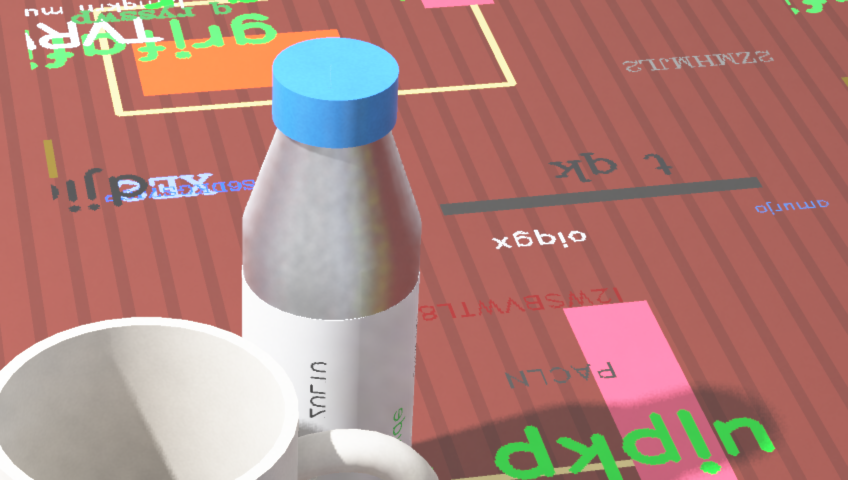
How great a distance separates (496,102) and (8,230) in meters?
0.18

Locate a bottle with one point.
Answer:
[336, 243]

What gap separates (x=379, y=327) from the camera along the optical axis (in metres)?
0.57

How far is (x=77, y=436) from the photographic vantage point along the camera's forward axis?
566mm

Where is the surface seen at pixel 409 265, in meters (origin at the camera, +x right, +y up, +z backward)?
(-0.004, -0.006, -0.573)

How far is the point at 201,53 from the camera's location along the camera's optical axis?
845 millimetres

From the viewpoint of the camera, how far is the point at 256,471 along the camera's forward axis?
0.51m

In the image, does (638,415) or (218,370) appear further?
(638,415)

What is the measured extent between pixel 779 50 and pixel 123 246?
0.27 meters

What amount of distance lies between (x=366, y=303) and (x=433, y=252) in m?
0.18

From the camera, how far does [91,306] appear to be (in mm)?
713

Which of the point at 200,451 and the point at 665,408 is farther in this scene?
the point at 665,408

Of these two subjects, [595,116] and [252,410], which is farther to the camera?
[595,116]

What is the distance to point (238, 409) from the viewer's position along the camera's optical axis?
22.02 inches

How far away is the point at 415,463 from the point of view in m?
0.54

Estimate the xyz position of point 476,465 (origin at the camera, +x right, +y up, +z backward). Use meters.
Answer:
(0.015, -0.063, -0.658)

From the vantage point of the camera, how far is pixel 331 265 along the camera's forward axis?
560 millimetres

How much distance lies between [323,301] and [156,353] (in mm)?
42
